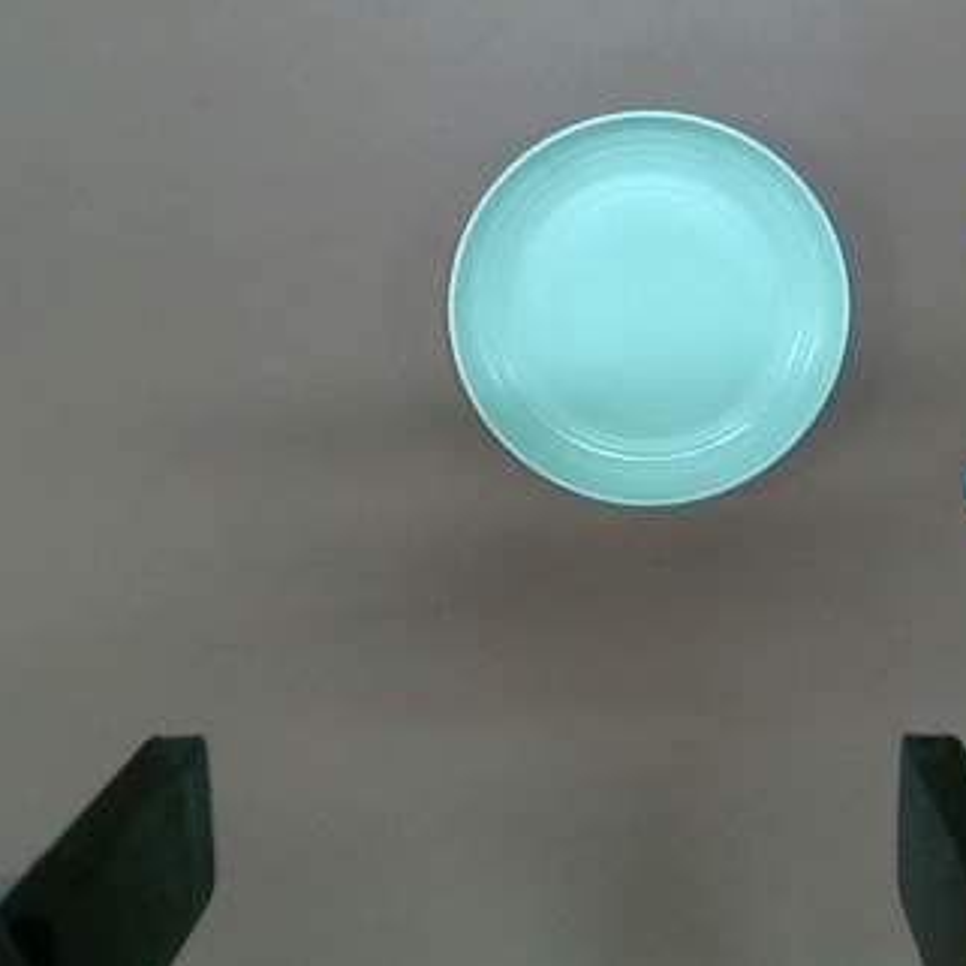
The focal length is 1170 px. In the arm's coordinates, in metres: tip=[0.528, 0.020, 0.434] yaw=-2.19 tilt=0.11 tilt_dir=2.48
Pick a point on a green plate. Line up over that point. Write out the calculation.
Green plate: pixel (645, 284)
Going straight down, the gripper lands at: (615, 275)
Gap right in the picture ≈ 0.015 m
Gap up in the picture ≈ -0.005 m
Picture right, in the arm's axes = (cos(yaw), sin(yaw)) = (cos(-2.19), sin(-2.19)) = (-0.580, -0.814)
Picture up, in the arm's axes = (-sin(yaw), cos(yaw)) = (0.814, -0.580)
Move = gap right * picture right + gap up * picture up = 0.015 * (-0.580, -0.814) + (-0.005) * (0.814, -0.580) = (-0.013, -0.009) m
New position = tip + move = (0.528, 0.020) + (-0.013, -0.009) = (0.515, 0.011) m
Distance to move = sqrt((-0.013)^2 + (-0.009)^2) = 0.016 m
Lined up to begin with (within 0.02 m)? 0.016 < 0.02, so yes
